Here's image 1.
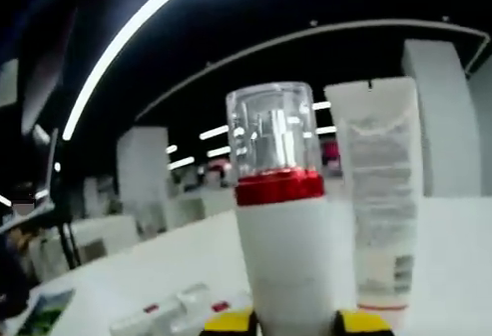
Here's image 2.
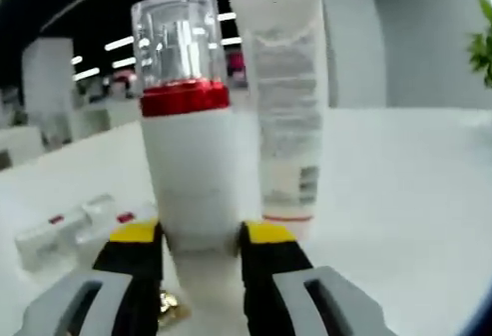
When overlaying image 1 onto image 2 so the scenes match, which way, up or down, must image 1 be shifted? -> up
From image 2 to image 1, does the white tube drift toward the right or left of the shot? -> right
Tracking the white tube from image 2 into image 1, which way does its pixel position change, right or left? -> right
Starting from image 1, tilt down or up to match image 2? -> down
